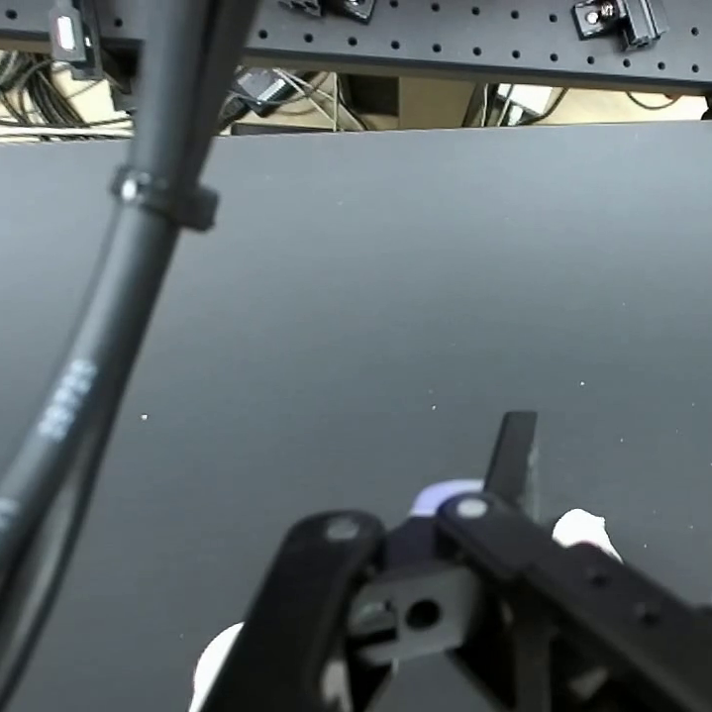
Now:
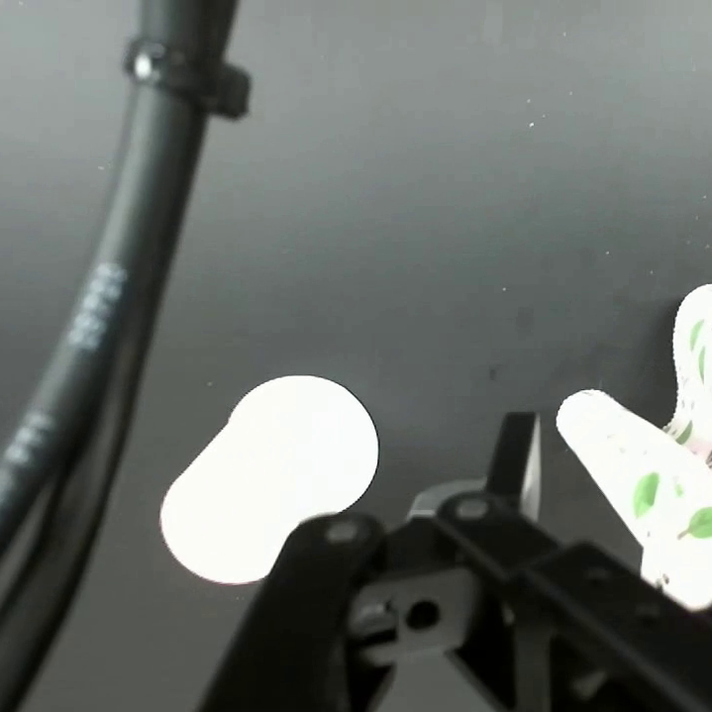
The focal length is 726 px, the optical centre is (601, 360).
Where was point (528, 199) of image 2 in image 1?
[433, 460]
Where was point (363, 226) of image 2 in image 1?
[306, 495]
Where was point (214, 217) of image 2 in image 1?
[184, 503]
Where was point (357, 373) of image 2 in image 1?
hidden
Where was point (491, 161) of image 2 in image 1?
[404, 437]
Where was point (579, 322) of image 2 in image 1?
hidden
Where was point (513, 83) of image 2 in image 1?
[417, 380]
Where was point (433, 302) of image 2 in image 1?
hidden
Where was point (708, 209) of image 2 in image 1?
[567, 451]
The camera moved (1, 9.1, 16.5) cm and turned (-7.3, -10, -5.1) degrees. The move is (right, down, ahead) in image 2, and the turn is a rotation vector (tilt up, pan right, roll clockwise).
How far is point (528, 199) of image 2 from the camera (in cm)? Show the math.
In image 1: (433, 460)
Lens distortion: small
Without the rotation = (433, 460) rotated by (7.3, 10, 5.1) degrees = (560, 356)
Shift in y = 356 - 199 = 157 px
Pixels from centre = 356 - 360 = -4 px
Depth = (focal length × move down - pixels from centre × move ahead) / shift = (726 × 9.1 - (-4) × 16.5) / 157 = (6606.6 - (-66)) / 157 = 6672.6 / 157 = 42.5 cm
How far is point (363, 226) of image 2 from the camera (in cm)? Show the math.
In image 1: (306, 495)
Lens distortion: small
Without the rotation = (306, 495) rotated by (7.3, 10, 5.1) degrees = (442, 377)
Shift in y = 377 - 226 = 151 px
Pixels from centre = 377 - 360 = 17 px
Depth = (focal length × move down - pixels from centre × move ahead) / shift = (726 × 9.1 - 17 × 16.5) / 151 = (6606.6 - 280.5) / 151 = 6326.1 / 151 = 41.9 cm
